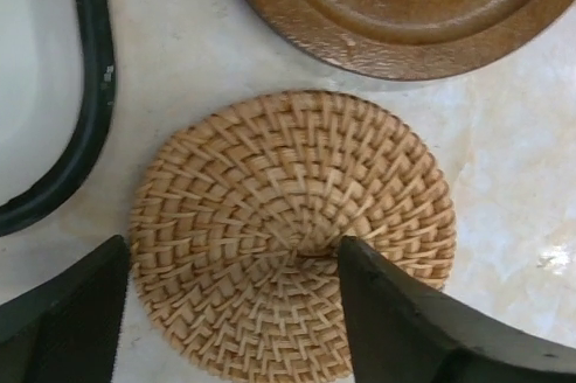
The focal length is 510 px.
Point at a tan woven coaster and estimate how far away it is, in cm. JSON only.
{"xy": [303, 169], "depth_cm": 14.3}
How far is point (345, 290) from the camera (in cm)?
13.8
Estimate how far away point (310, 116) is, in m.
0.141
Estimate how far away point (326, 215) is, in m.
0.146
